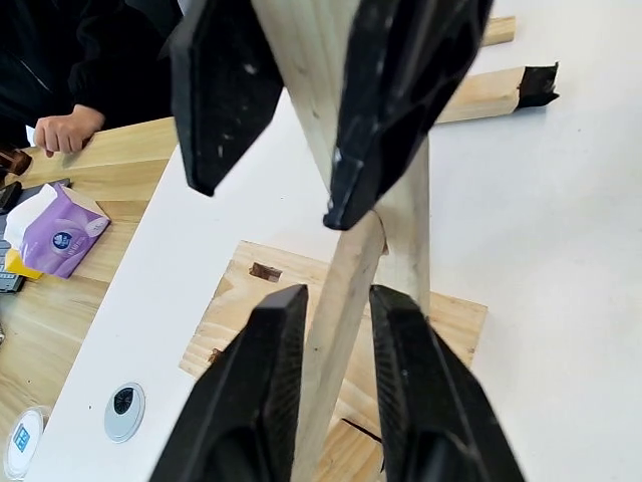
3D dist point <154, 263> to point <560, 265> ... 431 millimetres
point <154, 263> distance from viewpoint ... 396 millimetres
depth gap point <560, 265> vs point <182, 118> ... 139 millimetres
